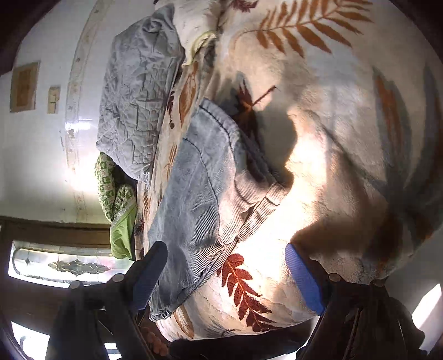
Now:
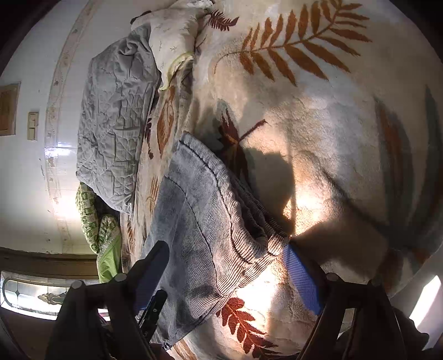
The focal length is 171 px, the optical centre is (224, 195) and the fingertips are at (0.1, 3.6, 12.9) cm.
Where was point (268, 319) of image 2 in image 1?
[264, 279]
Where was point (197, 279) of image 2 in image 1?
[202, 232]
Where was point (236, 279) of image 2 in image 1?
[237, 223]
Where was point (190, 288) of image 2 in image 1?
[194, 241]
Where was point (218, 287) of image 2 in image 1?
[220, 237]
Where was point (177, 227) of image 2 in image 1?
[190, 186]
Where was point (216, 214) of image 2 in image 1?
[226, 167]
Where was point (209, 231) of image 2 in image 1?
[218, 184]
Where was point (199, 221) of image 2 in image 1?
[210, 176]
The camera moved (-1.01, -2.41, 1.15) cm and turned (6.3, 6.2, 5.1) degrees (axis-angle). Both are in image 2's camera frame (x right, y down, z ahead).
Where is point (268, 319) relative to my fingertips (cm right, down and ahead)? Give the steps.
In image 1: (264, 279)
Lens distortion: too large to triangulate
Estimated depth ≈ 11.7 cm
Right of the camera ≈ 3.8 cm
Down from the camera ≈ 10.9 cm
From the fingertips = (right, down, depth) - fingertips = (3.8, 10.9, 11.7) - (0.1, 3.6, 12.9) = (3.7, 7.3, -1.2) cm
Is that point where the fingertips would close? no
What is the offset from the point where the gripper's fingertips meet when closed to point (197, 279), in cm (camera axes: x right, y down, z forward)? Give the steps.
In image 1: (202, 232)
Lens distortion: too large to triangulate
Estimated depth ≈ 15.7 cm
Right of the camera ≈ -2.8 cm
Down from the camera ≈ 8.6 cm
From the fingertips = (right, down, depth) - fingertips = (-2.8, 8.6, 15.7) - (0.1, 3.6, 12.9) = (-2.9, 5.0, 2.8) cm
Is that point where the fingertips would close? no
